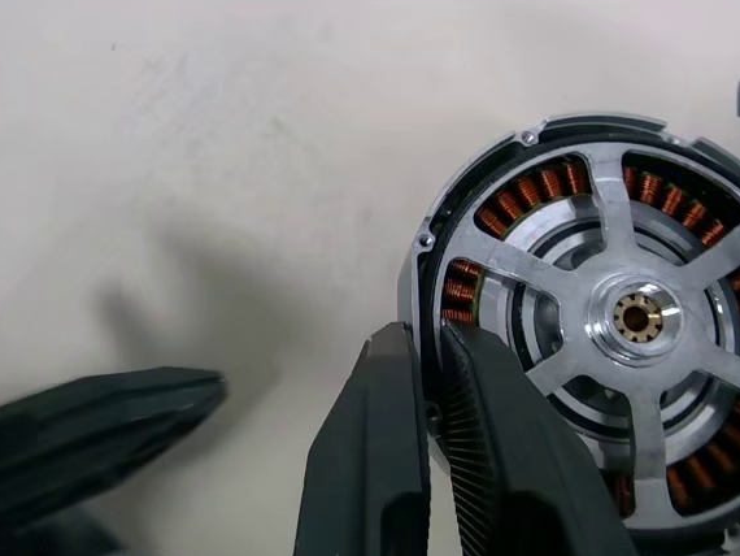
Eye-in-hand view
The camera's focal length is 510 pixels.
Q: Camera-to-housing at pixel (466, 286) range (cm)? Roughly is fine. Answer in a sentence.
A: From the look of it, the housing at pixel (466, 286) is 10 cm from the camera.
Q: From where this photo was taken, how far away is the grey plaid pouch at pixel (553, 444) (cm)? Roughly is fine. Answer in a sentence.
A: I can't spot any grey plaid pouch.
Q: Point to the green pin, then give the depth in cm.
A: The camera can't see the green pin from here.
